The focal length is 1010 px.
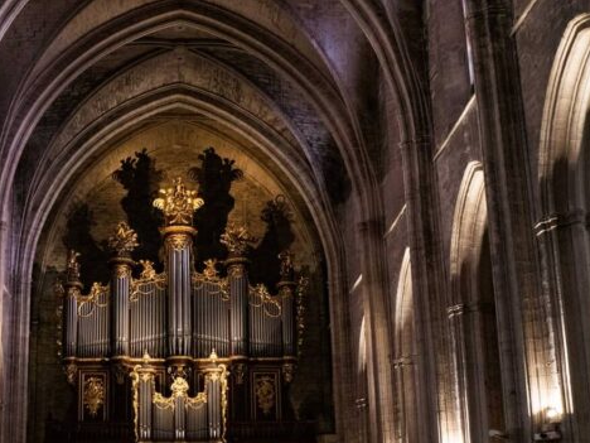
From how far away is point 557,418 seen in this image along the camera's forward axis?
16.0 meters

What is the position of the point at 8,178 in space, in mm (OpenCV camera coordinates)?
(-8563, -1307, 29704)

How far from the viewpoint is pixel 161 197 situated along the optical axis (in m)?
35.7

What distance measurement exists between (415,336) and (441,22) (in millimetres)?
7044

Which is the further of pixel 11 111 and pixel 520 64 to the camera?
pixel 11 111

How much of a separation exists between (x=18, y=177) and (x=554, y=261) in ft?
72.0

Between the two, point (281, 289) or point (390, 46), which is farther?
point (281, 289)

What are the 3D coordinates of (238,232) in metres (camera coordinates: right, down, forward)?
(-2.06, 0.42, 37.09)

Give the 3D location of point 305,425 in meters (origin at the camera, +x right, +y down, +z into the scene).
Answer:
(0.36, 6.84, 33.80)

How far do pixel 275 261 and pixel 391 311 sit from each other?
1052cm

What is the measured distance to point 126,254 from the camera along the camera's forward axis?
36.0 metres

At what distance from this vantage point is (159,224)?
37712mm

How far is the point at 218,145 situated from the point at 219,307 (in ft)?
21.1

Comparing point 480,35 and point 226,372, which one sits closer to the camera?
point 480,35

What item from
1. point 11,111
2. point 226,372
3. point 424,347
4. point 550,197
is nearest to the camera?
point 550,197

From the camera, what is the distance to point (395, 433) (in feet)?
89.5

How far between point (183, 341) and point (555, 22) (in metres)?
20.7

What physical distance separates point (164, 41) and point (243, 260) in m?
8.33

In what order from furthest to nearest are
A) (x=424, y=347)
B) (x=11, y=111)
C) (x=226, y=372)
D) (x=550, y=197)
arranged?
(x=226, y=372) > (x=11, y=111) > (x=424, y=347) > (x=550, y=197)

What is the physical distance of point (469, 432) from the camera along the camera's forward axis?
69.5 feet

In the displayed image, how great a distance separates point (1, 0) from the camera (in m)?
24.2

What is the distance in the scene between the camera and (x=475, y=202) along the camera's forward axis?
2168cm

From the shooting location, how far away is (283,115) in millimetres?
34456
